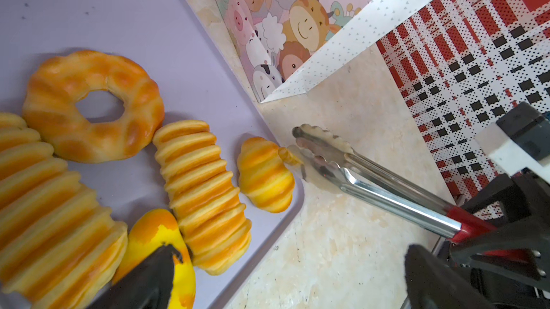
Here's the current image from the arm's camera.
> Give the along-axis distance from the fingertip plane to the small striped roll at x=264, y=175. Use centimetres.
16.2 centimetres
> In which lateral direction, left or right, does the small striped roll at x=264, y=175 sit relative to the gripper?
Left
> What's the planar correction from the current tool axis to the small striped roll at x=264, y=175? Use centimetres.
2.6 centimetres left; 8.9 centimetres down
